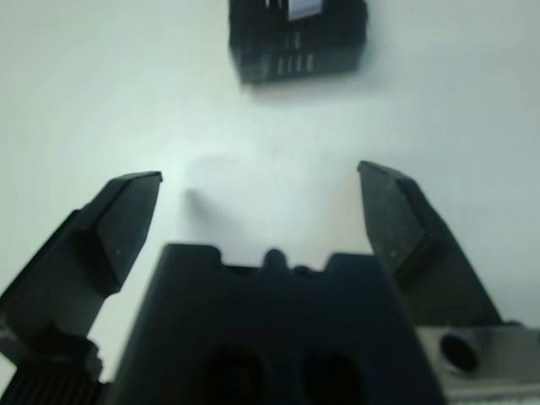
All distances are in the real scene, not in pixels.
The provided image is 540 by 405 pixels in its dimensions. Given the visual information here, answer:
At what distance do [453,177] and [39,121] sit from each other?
0.235 m

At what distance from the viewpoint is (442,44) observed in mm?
116

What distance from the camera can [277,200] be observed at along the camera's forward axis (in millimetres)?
126

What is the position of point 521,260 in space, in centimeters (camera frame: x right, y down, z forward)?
(11.6, 2.5, 10.5)

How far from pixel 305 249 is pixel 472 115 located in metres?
0.098

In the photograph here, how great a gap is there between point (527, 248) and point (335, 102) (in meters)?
0.107

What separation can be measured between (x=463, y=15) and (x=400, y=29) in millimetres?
30

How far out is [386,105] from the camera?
0.390 feet

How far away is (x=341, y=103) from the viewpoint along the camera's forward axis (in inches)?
4.85

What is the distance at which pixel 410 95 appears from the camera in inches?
4.61

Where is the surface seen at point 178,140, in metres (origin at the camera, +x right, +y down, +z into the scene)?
(-0.043, -0.035, 0.138)

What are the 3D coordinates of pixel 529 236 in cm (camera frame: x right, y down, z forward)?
(12.0, 1.4, 10.5)

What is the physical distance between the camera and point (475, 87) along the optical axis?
11.2 cm

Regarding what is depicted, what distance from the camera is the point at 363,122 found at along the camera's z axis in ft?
0.396

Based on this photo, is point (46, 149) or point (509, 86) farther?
point (46, 149)

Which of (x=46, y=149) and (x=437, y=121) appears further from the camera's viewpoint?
(x=46, y=149)

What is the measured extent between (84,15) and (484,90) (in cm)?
22.8

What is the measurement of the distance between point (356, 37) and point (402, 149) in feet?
0.178

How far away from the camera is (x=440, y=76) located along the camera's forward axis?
4.53 inches

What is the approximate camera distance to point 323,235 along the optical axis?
12.1 centimetres
